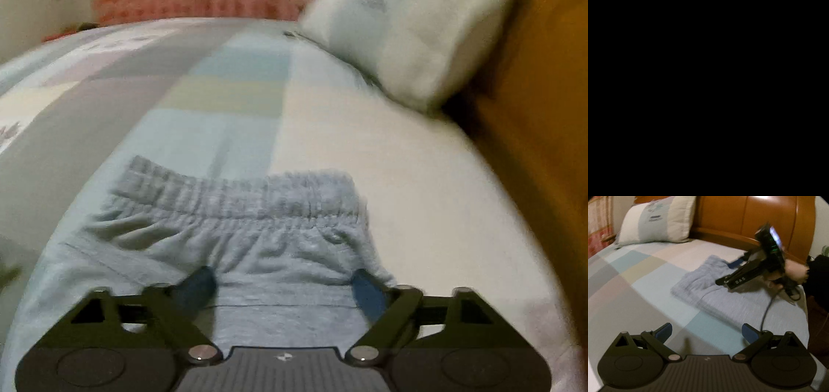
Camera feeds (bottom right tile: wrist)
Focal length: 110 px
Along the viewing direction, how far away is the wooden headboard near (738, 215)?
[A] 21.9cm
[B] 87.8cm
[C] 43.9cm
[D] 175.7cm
C
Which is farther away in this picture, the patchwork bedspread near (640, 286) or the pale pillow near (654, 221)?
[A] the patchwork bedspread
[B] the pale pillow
B
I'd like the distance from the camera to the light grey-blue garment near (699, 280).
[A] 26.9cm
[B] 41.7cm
A
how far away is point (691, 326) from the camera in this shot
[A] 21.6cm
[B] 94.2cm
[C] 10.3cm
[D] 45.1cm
A
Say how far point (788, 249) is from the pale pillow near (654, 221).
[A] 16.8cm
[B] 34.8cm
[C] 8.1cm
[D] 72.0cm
D
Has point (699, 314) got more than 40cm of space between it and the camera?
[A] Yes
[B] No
B
